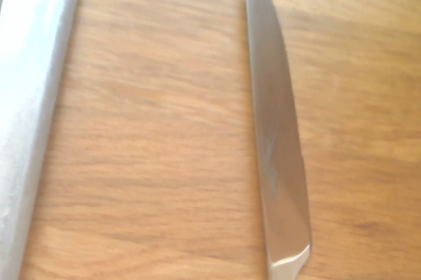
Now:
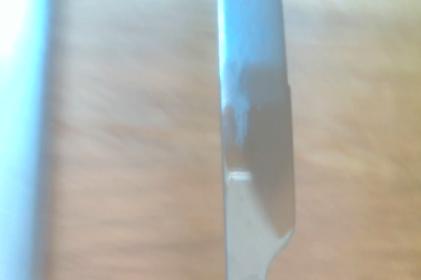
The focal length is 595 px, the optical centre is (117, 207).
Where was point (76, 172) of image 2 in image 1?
[75, 113]
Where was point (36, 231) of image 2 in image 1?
[38, 157]
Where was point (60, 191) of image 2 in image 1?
[61, 128]
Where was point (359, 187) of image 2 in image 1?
[301, 153]
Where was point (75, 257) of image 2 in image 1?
[67, 183]
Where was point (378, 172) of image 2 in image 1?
[318, 142]
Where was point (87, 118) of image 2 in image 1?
[89, 71]
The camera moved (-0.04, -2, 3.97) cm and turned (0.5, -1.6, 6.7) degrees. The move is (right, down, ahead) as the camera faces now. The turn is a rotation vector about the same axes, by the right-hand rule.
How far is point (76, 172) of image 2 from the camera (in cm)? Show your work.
In image 1: (75, 113)
Lens distortion: small
Corrected for the turn = (75, 113) rotated by (-0.5, 1.6, -6.7) degrees = (81, 123)
Shift in y = 123 - 172 = -49 px
Pixels from centre = 123 - 207 = -84 px
Depth = (focal length * move down - pixels from centre * move ahead) / shift = (595 * (-2) - (-84) * 3.97) / (-49) = (-1190 - (-333.48)) / (-49) = -856.52 / (-49) = 17.5 cm
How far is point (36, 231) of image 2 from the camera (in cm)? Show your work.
In image 1: (38, 157)
Lens distortion: small
Corrected for the turn = (38, 157) rotated by (-0.5, 1.6, -6.7) degrees = (50, 171)
Shift in y = 171 - 231 = -60 px
Pixels from centre = 171 - 207 = -36 px
Depth = (focal length * move down - pixels from centre * move ahead) / shift = (595 * (-2) - (-36) * 3.97) / (-60) = (-1190 - (-142.92)) / (-60) = -1047.08 / (-60) = 17.5 cm
